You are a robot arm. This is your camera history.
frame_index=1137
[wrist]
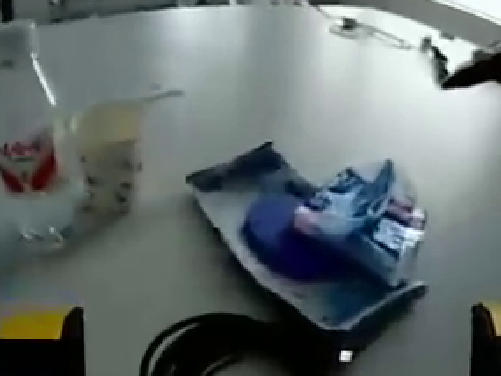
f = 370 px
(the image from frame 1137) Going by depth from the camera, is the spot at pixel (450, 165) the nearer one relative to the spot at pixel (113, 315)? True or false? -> False.
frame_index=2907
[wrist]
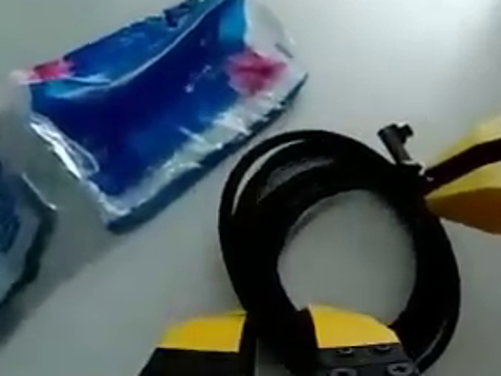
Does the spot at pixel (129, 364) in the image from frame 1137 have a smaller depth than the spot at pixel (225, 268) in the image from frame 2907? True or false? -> False.
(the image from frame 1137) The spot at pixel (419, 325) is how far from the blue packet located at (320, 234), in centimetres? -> 10.9 centimetres.
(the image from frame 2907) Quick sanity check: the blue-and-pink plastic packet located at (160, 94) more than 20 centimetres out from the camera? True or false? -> False.
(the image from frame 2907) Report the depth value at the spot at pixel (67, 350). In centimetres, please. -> 11.7 centimetres.
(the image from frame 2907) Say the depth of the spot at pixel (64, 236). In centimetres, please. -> 13.9 centimetres.
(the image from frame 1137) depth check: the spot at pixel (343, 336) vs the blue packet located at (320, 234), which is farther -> The blue packet located at (320, 234).
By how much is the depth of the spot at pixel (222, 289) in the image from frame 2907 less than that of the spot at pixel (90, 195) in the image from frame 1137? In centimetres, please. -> 17.0 centimetres.
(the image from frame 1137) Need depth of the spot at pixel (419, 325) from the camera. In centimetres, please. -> 25.5 centimetres.
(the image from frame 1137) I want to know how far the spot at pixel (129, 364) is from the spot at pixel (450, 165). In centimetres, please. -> 45.7 centimetres.
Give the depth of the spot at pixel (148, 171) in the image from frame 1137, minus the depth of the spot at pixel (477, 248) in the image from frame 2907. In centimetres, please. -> 21.2 centimetres.
